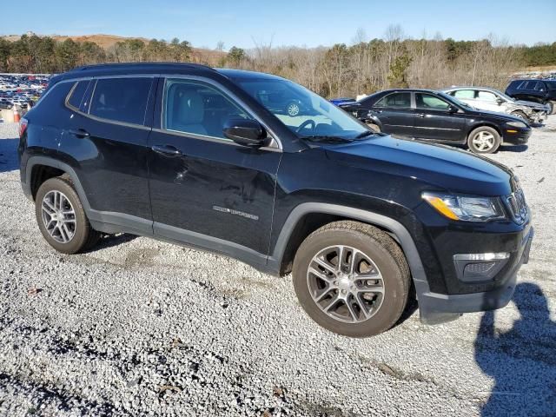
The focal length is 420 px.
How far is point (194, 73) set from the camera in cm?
345

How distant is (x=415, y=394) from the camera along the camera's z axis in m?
2.46

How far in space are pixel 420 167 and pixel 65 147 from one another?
317 cm

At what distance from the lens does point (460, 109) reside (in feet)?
34.8

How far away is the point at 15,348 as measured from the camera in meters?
2.80

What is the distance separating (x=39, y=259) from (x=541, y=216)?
6044 millimetres

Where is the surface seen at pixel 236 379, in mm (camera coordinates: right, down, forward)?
(-250, 1033, 2559)

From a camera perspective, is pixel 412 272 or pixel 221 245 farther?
pixel 221 245

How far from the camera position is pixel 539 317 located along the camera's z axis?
323 centimetres

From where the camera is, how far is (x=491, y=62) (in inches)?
1371

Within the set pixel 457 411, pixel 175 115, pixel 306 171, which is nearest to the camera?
pixel 457 411

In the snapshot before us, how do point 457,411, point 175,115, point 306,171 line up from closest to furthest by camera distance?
point 457,411, point 306,171, point 175,115

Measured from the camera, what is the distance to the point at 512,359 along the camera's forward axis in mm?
2750

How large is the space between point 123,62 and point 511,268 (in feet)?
12.1

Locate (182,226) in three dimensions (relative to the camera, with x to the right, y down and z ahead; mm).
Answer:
(-790, 147, 3480)

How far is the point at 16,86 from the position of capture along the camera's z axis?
50562 millimetres

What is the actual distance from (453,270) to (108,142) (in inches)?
116

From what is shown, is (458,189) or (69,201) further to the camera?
(69,201)

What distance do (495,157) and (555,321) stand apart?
318 inches

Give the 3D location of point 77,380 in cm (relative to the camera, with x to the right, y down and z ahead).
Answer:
(-119, 102, 251)

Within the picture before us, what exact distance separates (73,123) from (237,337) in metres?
2.53

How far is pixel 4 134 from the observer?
41.3 feet

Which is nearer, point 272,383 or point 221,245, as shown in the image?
point 272,383
